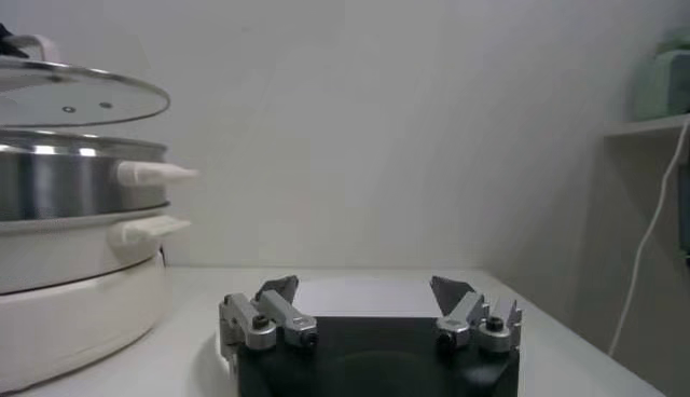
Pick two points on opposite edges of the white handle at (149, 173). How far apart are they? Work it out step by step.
Physical size: about 9.2 cm
Endpoints: (116, 173), (197, 173)
Size in the image = 197 - 116 = 81 px
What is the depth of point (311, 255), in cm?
71.7
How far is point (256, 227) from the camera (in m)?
0.706
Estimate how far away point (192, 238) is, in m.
0.704
